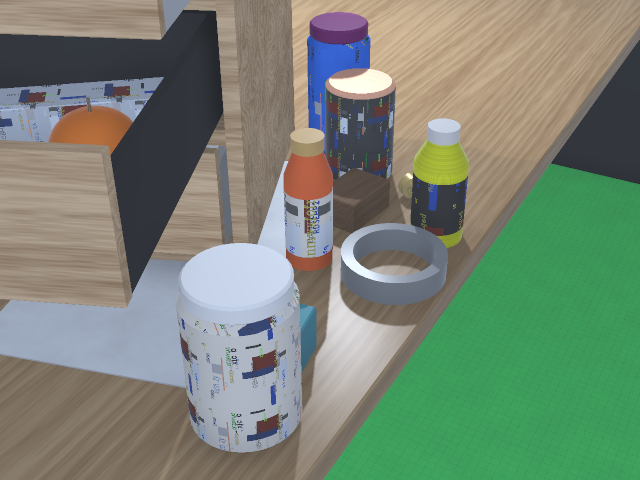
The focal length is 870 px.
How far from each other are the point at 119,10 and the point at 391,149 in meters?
0.429

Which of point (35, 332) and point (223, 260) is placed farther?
point (35, 332)

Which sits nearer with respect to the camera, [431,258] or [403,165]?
[431,258]

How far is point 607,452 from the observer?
1468 millimetres

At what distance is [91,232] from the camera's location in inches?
20.10

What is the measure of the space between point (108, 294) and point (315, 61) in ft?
1.608

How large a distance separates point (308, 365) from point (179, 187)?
0.590 ft

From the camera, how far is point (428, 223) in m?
0.835

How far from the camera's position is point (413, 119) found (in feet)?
3.571

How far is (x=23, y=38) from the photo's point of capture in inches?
30.19

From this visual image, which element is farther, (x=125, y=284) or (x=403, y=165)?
(x=403, y=165)

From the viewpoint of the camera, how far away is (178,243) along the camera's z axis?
31.69 inches

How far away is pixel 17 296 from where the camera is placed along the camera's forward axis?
0.545 metres

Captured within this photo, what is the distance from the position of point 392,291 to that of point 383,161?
21.2cm

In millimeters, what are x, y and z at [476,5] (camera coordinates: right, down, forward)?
(260, -390, 1449)

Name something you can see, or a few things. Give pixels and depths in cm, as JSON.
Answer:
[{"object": "jar", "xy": [241, 346], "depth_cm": 56.7}]

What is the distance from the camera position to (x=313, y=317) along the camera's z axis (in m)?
0.701

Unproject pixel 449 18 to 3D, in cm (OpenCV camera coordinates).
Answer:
(20.7, -35.5, 139.7)
